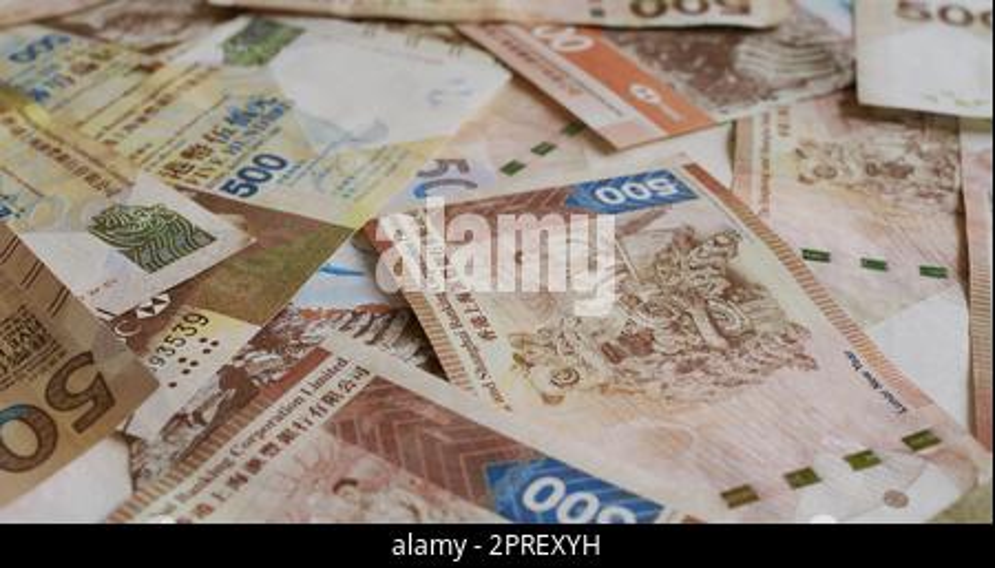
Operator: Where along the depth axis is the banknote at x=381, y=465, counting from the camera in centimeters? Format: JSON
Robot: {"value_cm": 33}
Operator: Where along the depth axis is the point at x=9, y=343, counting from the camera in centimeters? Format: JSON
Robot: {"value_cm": 35}
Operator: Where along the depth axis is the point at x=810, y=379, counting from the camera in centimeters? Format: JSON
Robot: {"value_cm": 35}
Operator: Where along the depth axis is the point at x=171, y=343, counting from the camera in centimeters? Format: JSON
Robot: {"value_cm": 35}
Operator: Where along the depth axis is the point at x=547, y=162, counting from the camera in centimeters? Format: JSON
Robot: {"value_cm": 41}
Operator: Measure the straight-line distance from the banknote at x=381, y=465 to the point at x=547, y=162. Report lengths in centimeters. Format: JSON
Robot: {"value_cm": 10}
